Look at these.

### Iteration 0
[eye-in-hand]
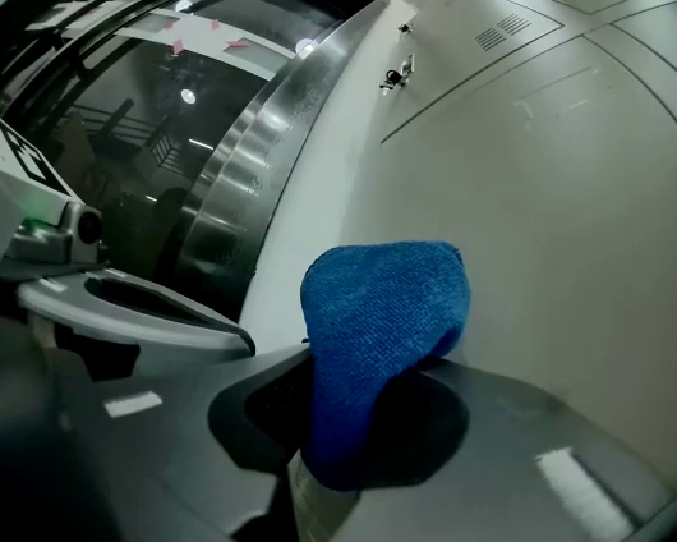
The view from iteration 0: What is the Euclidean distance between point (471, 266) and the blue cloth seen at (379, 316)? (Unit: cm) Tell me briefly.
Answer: That's roughly 6.8 cm.

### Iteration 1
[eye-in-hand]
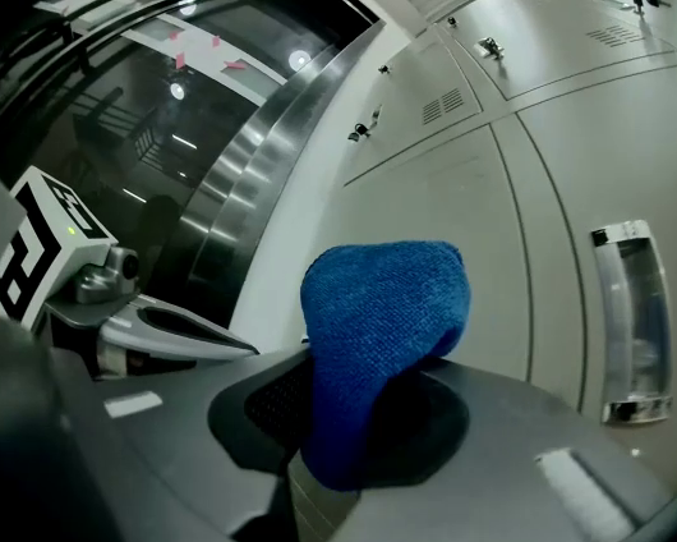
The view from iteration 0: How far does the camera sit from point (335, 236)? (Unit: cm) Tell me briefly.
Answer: The depth is 27.5 cm.
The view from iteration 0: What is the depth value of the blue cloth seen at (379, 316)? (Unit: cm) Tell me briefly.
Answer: It's roughly 7.1 cm from the lens.
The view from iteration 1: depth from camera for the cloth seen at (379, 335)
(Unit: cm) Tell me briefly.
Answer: It's roughly 6.7 cm from the lens.
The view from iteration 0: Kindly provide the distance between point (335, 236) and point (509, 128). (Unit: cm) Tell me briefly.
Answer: Looks like 23.2 cm.
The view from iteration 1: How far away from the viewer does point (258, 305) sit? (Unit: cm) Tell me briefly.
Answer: About 30.8 cm from the camera.
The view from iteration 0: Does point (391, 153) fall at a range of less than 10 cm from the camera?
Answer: No.
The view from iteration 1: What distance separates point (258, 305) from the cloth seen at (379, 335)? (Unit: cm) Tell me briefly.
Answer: Close to 28.4 cm.
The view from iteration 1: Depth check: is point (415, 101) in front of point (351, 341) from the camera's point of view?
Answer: No.
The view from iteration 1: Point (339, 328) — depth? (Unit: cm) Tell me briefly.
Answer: It's 7.3 cm away.
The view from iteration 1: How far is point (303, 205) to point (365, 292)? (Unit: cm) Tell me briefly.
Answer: 33.4 cm or so.
